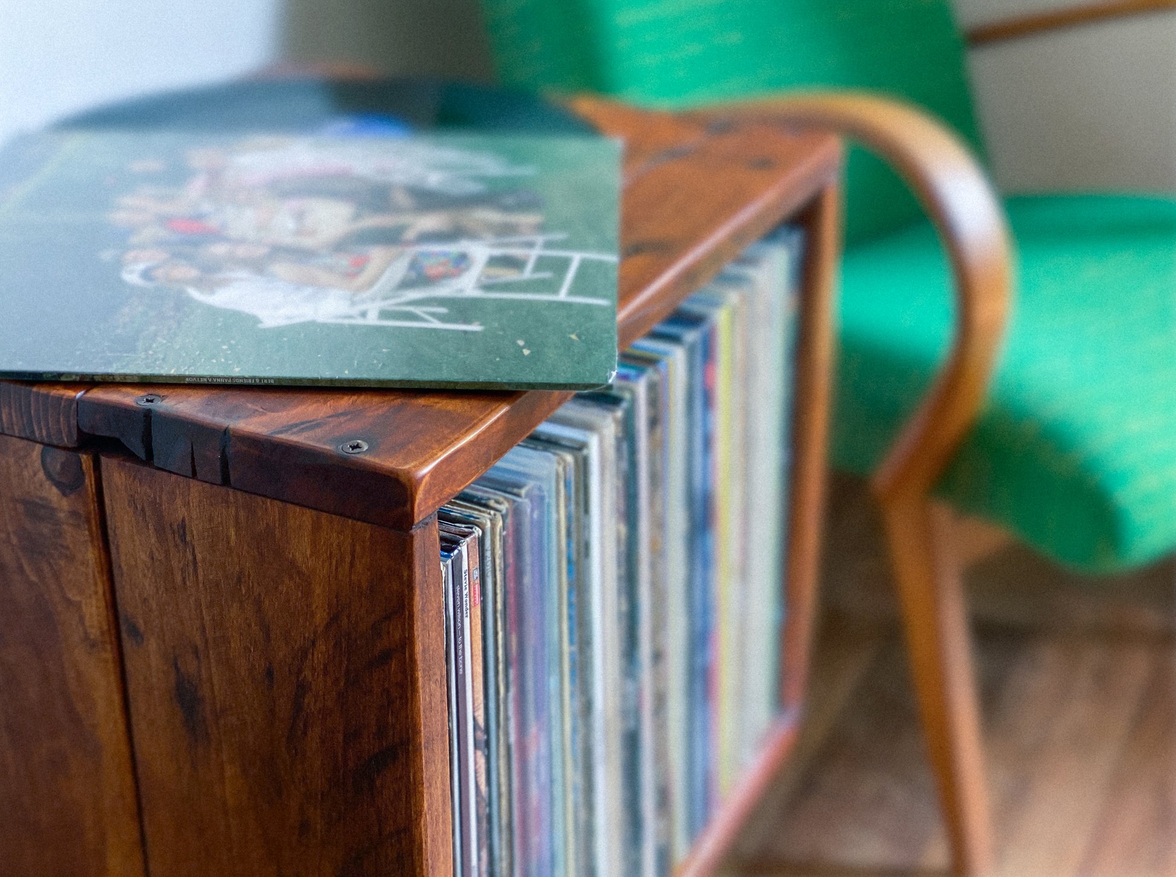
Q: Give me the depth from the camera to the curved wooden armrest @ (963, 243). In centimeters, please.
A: 111.9 cm
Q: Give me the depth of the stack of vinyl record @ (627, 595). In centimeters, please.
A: 93.0 cm
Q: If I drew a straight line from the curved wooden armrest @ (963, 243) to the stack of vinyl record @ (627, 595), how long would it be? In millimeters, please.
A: 355 mm
